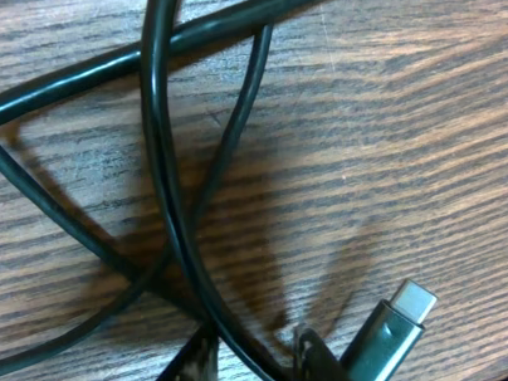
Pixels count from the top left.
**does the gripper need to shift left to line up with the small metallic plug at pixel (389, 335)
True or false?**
False.

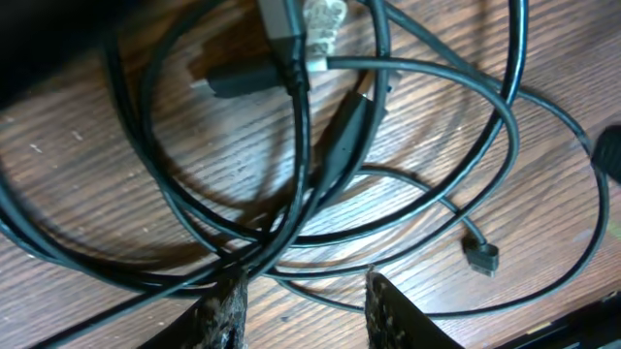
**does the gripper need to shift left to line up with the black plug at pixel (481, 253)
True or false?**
False.

